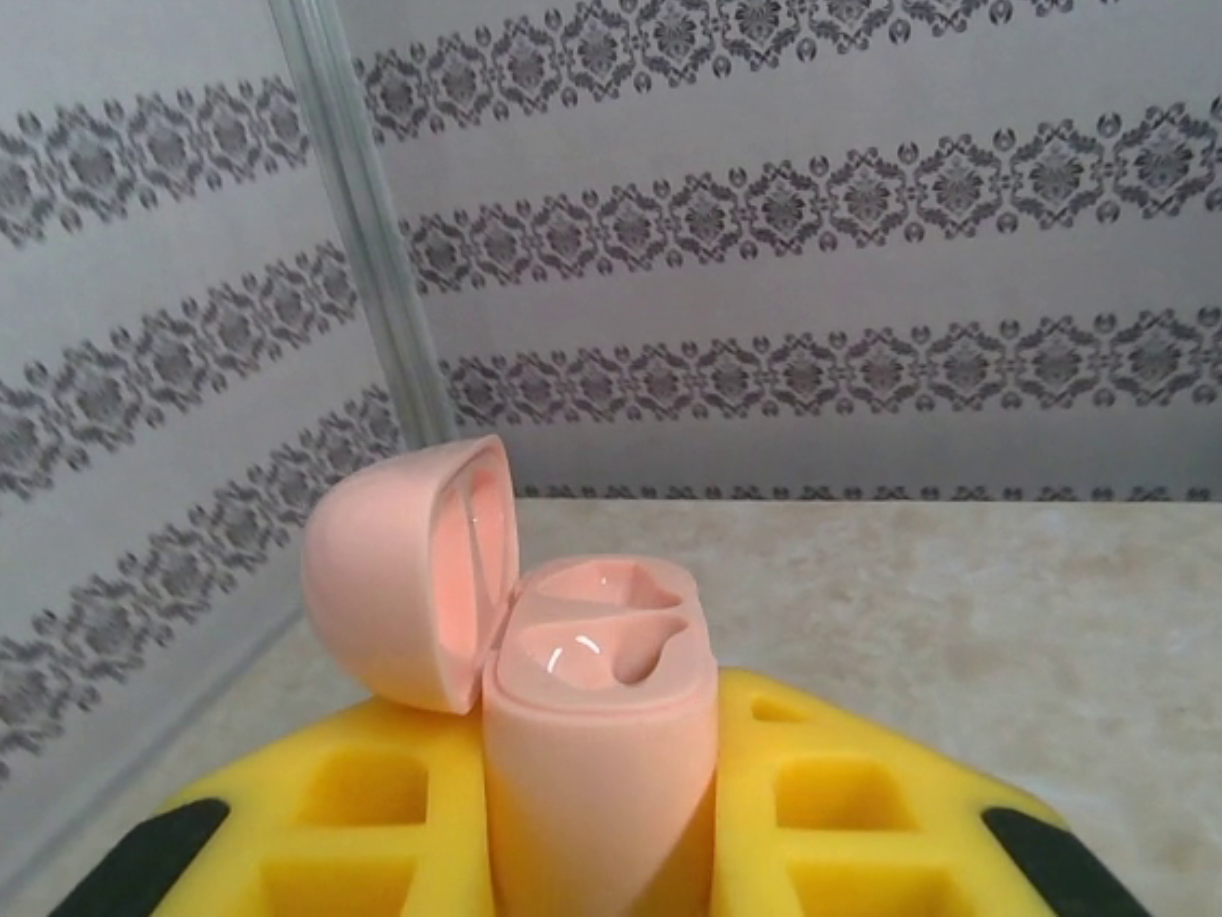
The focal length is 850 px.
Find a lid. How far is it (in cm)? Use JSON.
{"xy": [412, 561], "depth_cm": 7.0}
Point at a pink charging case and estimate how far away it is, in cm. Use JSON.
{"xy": [585, 656], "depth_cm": 7.8}
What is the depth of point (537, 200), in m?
0.69
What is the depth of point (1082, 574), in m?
0.50
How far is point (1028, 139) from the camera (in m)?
0.54
